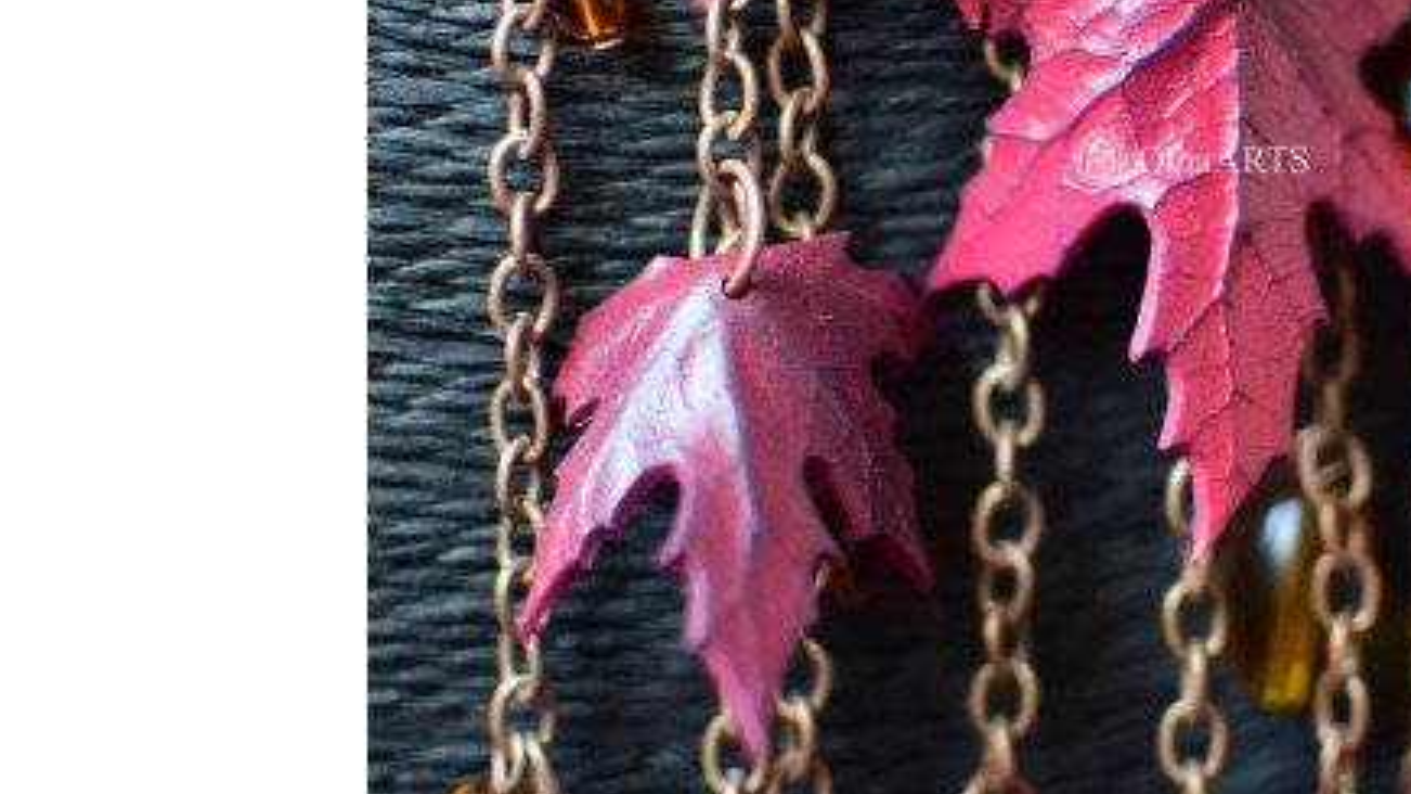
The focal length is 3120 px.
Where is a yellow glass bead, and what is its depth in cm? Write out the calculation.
Pixel: (1272, 590)
Endpoints: (1269, 470), (1276, 707)
Apparent size = sqrt((1276 - 1269)**2 + (707 - 470)**2) = 237 px
True size ~ 1.2 cm
Depth = focal length * true size / apparent size = 3120 * 1.2 / 237 = 15.8 cm
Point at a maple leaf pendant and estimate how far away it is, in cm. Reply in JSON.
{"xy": [1198, 148], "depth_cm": 14.7}
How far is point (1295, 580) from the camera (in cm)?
15.5
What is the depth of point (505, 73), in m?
0.150
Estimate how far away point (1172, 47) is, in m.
0.147
